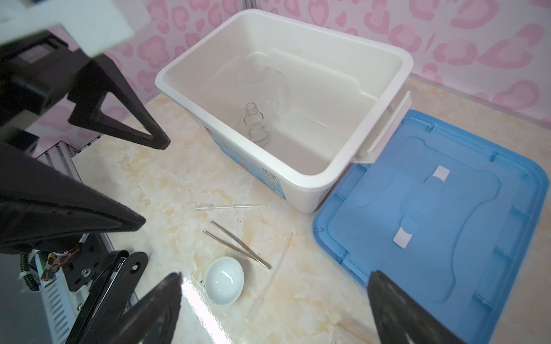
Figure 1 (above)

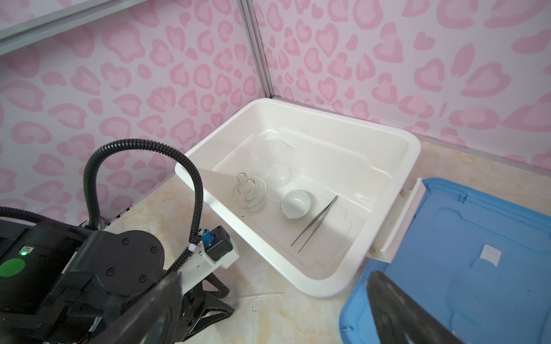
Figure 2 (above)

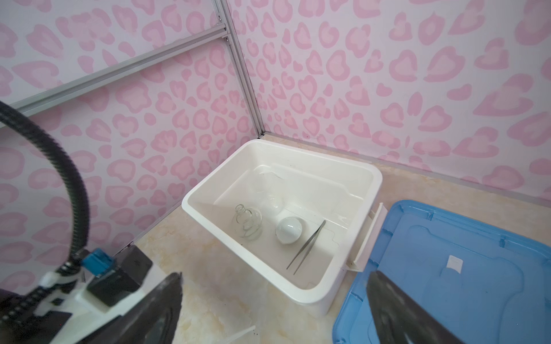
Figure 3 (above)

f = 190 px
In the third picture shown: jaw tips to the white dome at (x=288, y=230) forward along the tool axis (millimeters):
293
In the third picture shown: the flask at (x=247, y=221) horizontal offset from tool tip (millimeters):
60 left
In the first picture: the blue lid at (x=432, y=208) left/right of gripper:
right
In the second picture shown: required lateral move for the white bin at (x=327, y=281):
right
